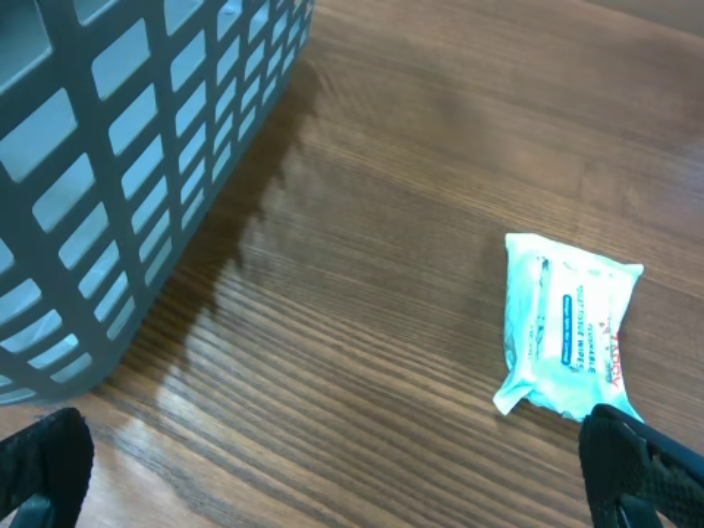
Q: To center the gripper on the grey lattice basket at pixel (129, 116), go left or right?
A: Left, as far as I can tell.
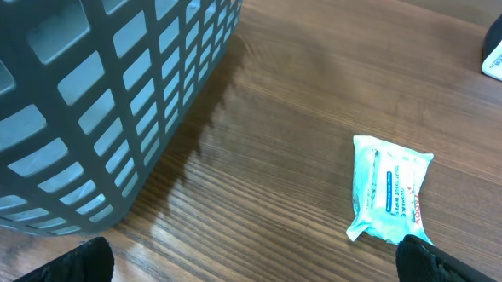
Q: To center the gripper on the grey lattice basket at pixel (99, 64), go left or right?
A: Left, as far as I can tell.
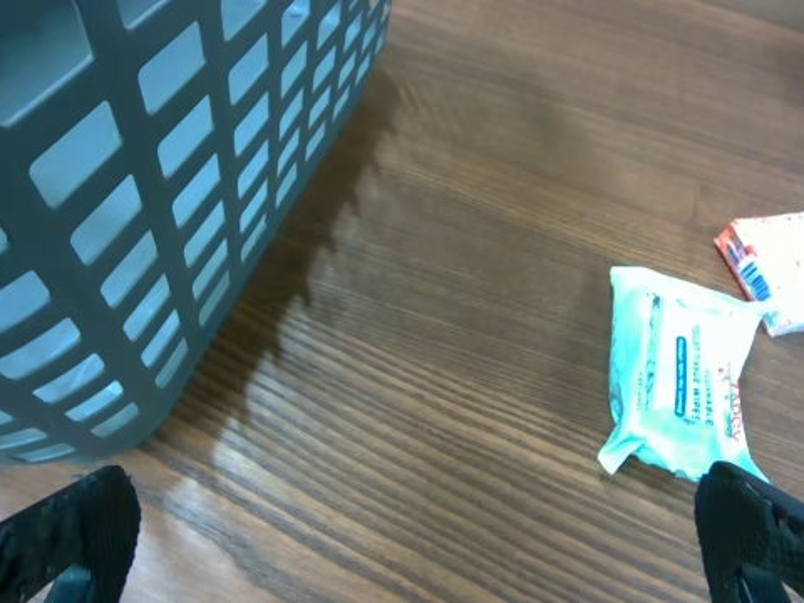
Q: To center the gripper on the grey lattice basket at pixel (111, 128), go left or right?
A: Left, as far as I can tell.
